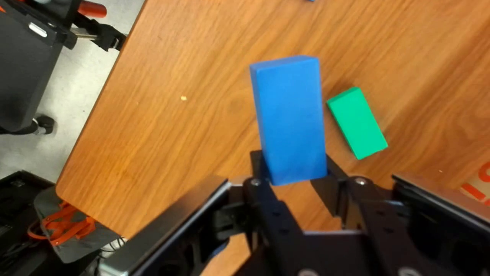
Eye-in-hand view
The green block at pixel x=357, y=124 — real length? In mm, please. Leave out the unit.
62
Distance of the green block at pixel x=357, y=124 from the lens? In mm, please. Leave out the unit.
242
Is the table at pixel x=191, y=145 or the blue block at pixel x=292, y=119 the nearer one?
blue block
